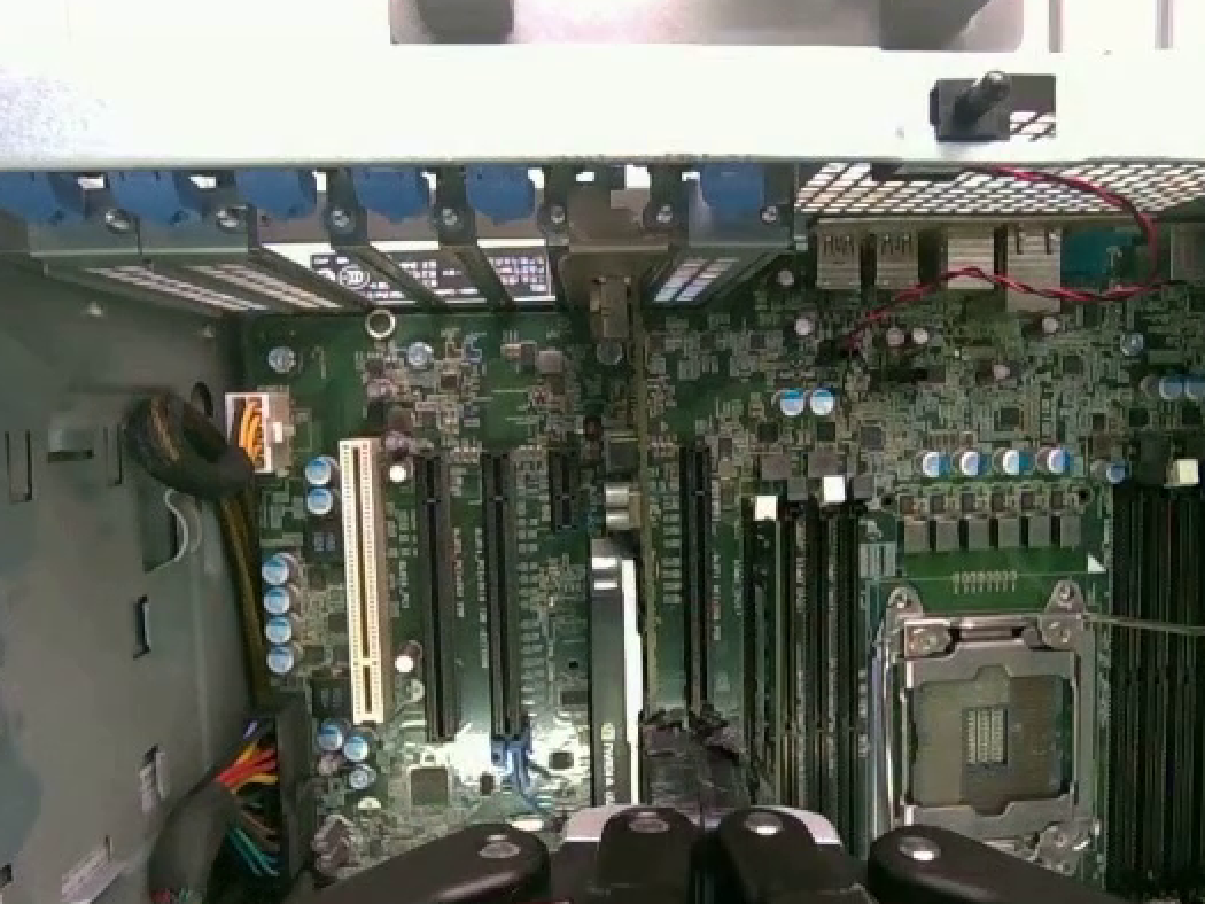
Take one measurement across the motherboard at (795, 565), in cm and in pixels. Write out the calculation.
True span ≈ 27.4 cm
Edges: (264, 559), (1120, 569)
Span in pixels = √((1120 − 264)² + (569 − 559)²) = 856 px
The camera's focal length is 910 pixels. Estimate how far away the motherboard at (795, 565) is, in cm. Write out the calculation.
Depth = focal length × true span ÷ span in pixels = 910 × 27.4 ÷ 856 = 29.1 cm
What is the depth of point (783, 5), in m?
0.290
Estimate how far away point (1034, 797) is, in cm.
30.0
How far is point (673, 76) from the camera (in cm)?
13.0
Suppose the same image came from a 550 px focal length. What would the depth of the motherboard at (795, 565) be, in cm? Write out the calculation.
Depth = focal length × true span ÷ span in pixels = 550 × 27.4 ÷ 856 = 17.6 cm
